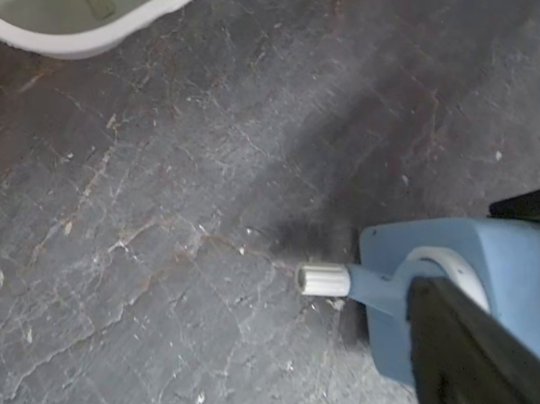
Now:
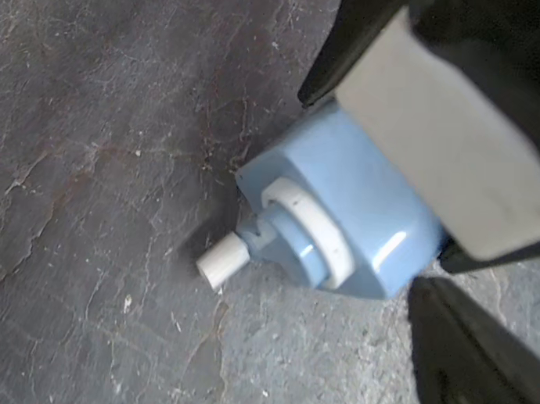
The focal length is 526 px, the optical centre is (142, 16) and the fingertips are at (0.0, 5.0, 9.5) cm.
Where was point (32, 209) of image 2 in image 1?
[130, 275]
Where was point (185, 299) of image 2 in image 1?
out of view
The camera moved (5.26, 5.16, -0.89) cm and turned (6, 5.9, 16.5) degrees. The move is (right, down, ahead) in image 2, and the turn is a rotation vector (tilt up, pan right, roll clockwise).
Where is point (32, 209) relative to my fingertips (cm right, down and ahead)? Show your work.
Same point in image 1: (130, 275)
Lens distortion: small
Corrected for the turn = (130, 275) rotated by (-6, -5.9, -16.5) degrees = (161, 347)
Disparity in y = 347 - 209 = 138 px
Pixels from centre = 347 - 16 = 331 px
Depth = (focal length · move down - pixels from centre · move ahead) / disparity = (526 · 5.16 - 331 · (-0.89)) / 138 = (2714.16 - (-294.59)) / 138 = 3008.75 / 138 = 21.8 cm
Right of the camera ≈ -4.6 cm
Down from the camera ≈ 7.5 cm
Offset = (right, down, depth) - fingertips = (-4.6, 7.5, 21.8) - (0.0, 5.0, 9.5) = (-4.6, 2.5, 12.3) cm
Would closing now pinch that exact spot? no
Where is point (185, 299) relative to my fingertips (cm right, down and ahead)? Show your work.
Same point in image 1: out of view, so can't triangulate
Depth ≈ 21.6 cm
Right of the camera ≈ 1.7 cm
Down from the camera ≈ 10.9 cm
Offset = (right, down, depth) - fingertips = (1.7, 10.9, 21.6) - (0.0, 5.0, 9.5) = (1.7, 5.9, 12.1) cm
Would closing now pinch that exact spot? no
